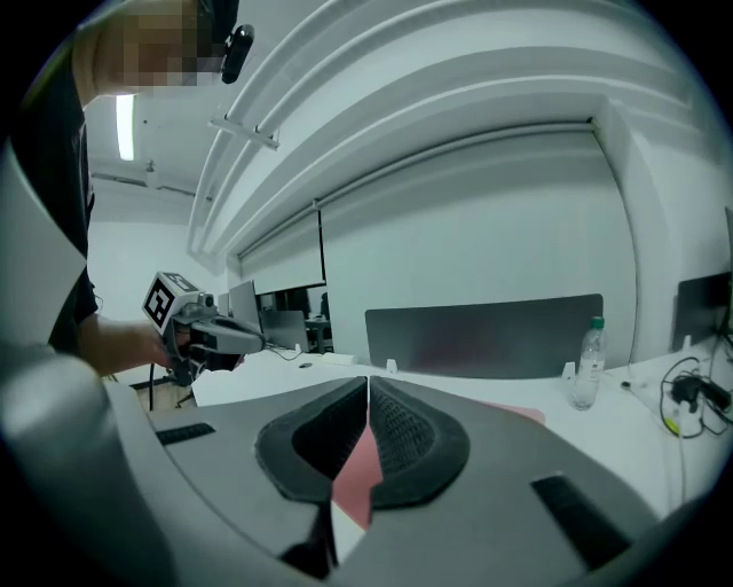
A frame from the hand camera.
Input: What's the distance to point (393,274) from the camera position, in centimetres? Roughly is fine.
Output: 92 cm
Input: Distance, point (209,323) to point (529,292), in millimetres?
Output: 979 mm
